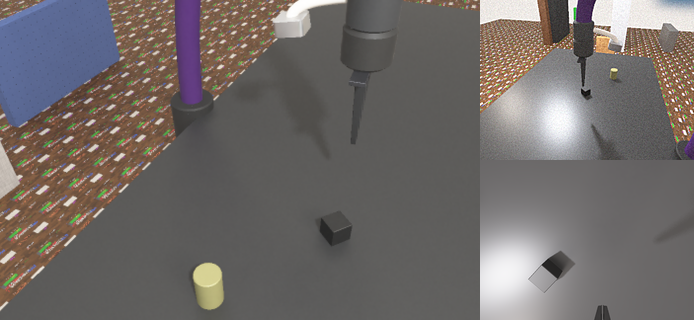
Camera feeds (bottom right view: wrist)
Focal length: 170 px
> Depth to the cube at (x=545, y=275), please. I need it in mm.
248 millimetres
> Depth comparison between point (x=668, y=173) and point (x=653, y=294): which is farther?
point (x=653, y=294)
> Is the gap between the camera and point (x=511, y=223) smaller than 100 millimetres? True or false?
false
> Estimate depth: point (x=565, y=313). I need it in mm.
292 millimetres
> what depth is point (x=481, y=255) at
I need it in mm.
285 millimetres
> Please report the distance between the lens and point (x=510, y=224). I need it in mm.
271 millimetres
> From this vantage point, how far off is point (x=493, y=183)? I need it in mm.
261 millimetres
